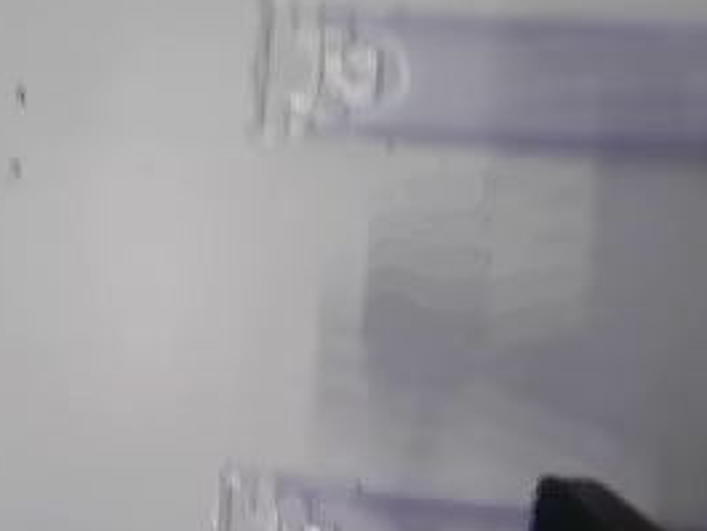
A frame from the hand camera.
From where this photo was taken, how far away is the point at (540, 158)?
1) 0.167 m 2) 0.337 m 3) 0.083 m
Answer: 2
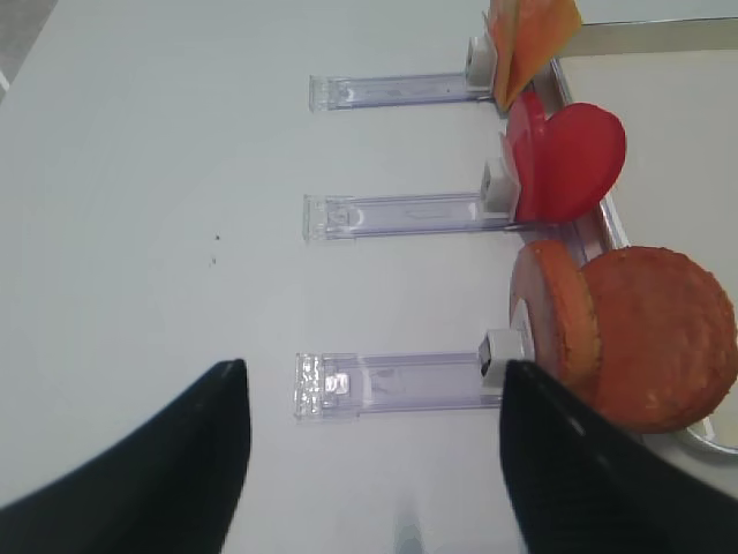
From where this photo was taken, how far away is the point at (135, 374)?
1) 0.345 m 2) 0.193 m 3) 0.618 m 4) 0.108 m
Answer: 1
